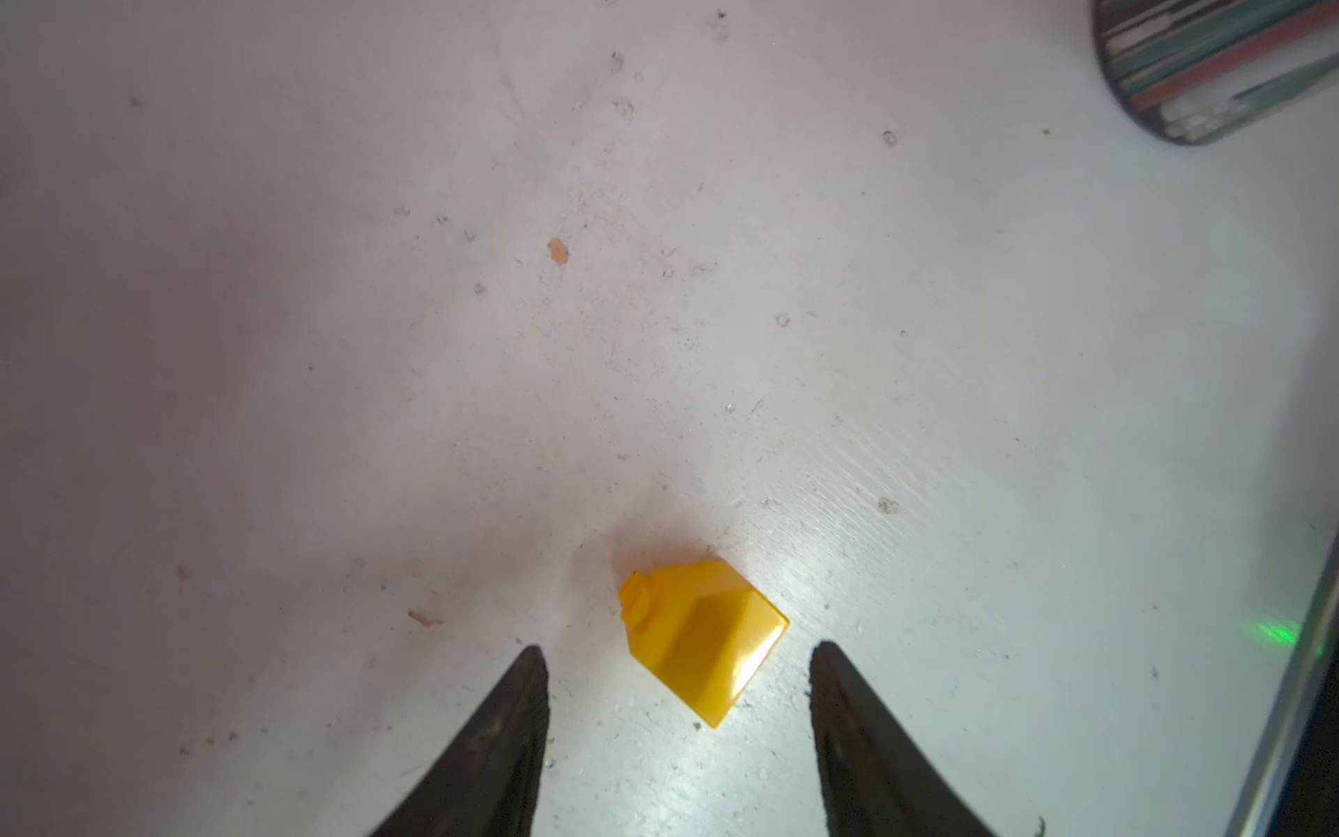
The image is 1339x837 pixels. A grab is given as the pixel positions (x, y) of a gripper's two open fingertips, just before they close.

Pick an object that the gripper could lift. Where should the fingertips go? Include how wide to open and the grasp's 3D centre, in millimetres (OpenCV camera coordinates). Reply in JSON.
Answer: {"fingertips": [[601, 670], [764, 538]], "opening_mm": 59, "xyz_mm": [4, 52, 138]}

